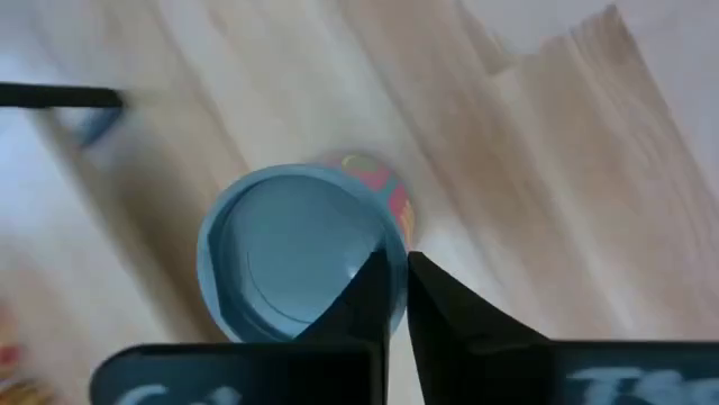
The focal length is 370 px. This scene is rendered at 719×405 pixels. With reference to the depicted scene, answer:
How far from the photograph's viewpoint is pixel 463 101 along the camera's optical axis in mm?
141

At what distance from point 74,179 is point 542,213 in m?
0.197

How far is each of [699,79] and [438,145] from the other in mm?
86

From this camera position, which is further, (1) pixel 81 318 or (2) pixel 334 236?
(1) pixel 81 318

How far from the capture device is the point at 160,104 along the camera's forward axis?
0.189 metres

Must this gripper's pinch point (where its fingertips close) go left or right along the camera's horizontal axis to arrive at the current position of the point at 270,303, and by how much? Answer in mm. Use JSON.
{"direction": "left", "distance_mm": 39}

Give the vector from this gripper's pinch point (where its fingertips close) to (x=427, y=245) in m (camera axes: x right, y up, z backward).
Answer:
(0.018, 0.002, -0.051)

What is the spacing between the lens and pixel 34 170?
0.536 feet

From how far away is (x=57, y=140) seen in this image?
15.4cm

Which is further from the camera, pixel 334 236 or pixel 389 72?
pixel 389 72

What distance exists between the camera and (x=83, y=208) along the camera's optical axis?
0.524ft

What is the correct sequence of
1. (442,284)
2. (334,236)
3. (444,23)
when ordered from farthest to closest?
(444,23), (334,236), (442,284)

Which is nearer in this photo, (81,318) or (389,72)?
(389,72)

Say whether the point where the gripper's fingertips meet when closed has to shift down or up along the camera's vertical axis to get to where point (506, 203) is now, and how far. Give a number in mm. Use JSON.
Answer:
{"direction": "up", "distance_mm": 20}

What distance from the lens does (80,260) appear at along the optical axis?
169mm

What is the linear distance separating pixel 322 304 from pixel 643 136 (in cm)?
12.4

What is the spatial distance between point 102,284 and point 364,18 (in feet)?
0.548

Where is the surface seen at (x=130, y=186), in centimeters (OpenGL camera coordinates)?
(-13.5, 1.2, -21.0)

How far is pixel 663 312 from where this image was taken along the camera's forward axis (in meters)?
0.137

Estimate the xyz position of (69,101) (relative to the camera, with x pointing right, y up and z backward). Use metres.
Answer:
(-0.132, 0.047, -0.162)

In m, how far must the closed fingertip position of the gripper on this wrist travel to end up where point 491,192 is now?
0.061

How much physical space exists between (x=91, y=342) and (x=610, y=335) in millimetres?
241

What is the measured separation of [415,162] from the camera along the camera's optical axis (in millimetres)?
153

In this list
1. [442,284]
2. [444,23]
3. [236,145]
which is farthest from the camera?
[236,145]

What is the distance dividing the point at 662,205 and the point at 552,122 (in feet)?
0.159

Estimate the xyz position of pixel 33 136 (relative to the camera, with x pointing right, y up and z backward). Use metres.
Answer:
(-0.145, 0.031, -0.158)

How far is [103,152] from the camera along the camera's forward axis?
0.209 metres
